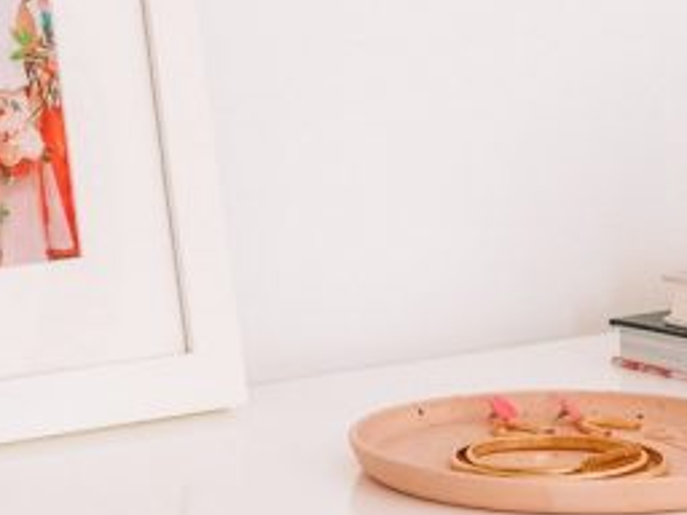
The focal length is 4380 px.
(1) the gold bracelet on tray at 562,451 or the point at 594,54 nearer to camera
Solution: gold bracelet on tray at 562,451
(2) The gold bracelet on tray at 562,451 and the point at 664,54: distance, in meters? No need to be exact.
Solution: 0.5
(3) Which lies at the greater depth: the point at 645,57 or the pink round tray at 666,427?
Solution: point at 645,57
(4) How far back from the lens is the point at 159,417, in meters? No need to be exact.
Solution: 2.4
(5) What's the depth to the point at 664,54, in meters? No need to be exact.
Solution: 2.7
